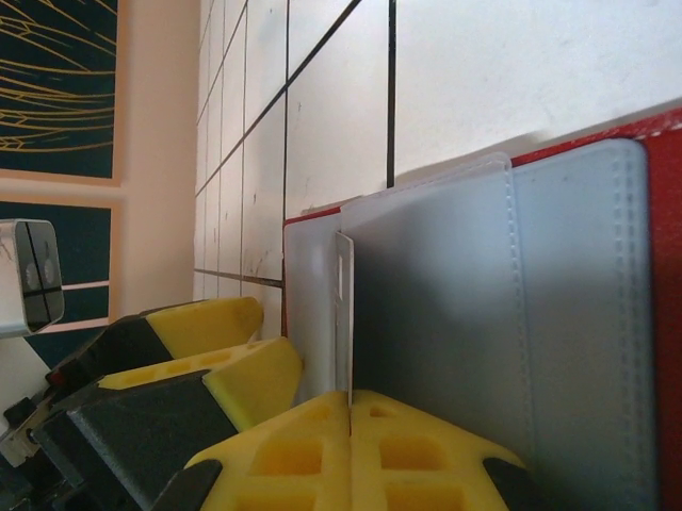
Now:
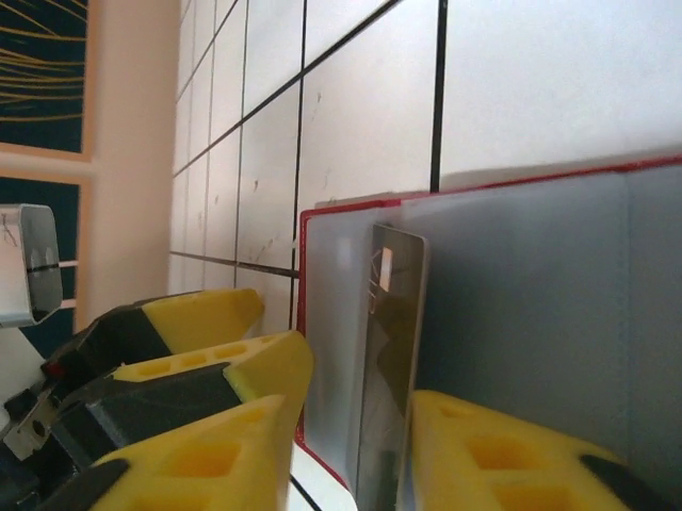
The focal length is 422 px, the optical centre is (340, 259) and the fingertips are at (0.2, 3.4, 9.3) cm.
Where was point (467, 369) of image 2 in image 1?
[412, 373]
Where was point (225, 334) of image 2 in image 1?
[225, 342]
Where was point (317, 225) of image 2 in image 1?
[292, 233]
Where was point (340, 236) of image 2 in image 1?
[313, 244]
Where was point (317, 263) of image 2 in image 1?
[294, 271]
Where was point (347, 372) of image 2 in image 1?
[325, 376]
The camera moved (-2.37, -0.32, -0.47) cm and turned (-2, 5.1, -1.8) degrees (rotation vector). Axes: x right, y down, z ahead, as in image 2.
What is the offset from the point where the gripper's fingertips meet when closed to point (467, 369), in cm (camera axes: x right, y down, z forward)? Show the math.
Match in image 1: (412, 373)
Lens distortion: small
Without the rotation = (412, 373) rotated by (2, -5.1, 1.8) degrees = (370, 358)
Disparity in x = 370 - 467 = -97 px
Pixels from centre = 370 - 340 = 30 px
Depth = (focal length * move right - pixels from centre * move ahead) / disparity = (422 * (-2.37) - 30 * (-0.47)) / (-97) = (-1000.14 - (-14.1)) / (-97) = -986.04 / (-97) = 10.2 cm
Right of the camera = (x - centre x) * depth / focal length = (467 - 340) * 10.2 / 422 = 3.1 cm
Down from the camera = (y - centre y) * depth / focal length = (369 - 259) * 10.2 / 422 = 2.7 cm
From the fingertips = (right, down, depth) - fingertips = (3.1, 2.7, 10.2) - (0.2, 3.4, 9.3) = (2.9, -0.7, 0.9) cm
If I closed now, would that point be between the fingertips? maybe
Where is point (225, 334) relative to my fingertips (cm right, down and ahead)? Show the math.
Match in image 1: (225, 342)
Lens distortion: small
Without the rotation = (225, 342) rotated by (2, -5.1, 1.8) degrees = (182, 325)
Disparity in x = 182 - 225 = -43 px
Pixels from centre = 182 - 340 = -158 px
Depth = (focal length * move right - pixels from centre * move ahead) / disparity = (422 * (-2.37) - (-158) * (-0.47)) / (-43) = (-1000.14 - 74.26) / (-43) = -1074.4 / (-43) = 25.0 cm
Right of the camera = (x - centre x) * depth / focal length = (225 - 340) * 25.0 / 422 = -6.8 cm
Down from the camera = (y - centre y) * depth / focal length = (334 - 259) * 25.0 / 422 = 4.4 cm
From the fingertips = (right, down, depth) - fingertips = (-6.8, 4.4, 25.0) - (0.2, 3.4, 9.3) = (-7.0, 1.0, 15.7) cm
If I closed now, would that point be between the fingertips? no
